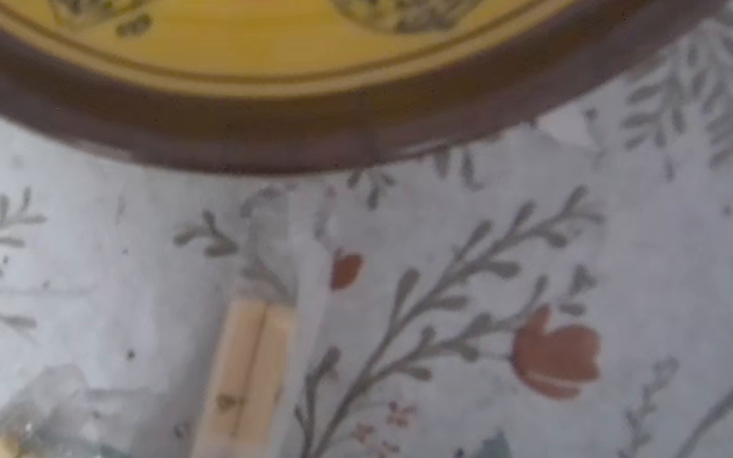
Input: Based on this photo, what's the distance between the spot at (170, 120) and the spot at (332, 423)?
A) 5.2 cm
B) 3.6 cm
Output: A
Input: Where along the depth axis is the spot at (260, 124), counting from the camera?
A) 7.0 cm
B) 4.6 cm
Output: A
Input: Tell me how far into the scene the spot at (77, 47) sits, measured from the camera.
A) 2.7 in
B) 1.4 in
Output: A
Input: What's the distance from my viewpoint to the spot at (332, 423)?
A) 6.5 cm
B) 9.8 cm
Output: B
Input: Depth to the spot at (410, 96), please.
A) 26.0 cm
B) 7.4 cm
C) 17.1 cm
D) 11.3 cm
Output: B
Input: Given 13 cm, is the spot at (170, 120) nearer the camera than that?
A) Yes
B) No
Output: A
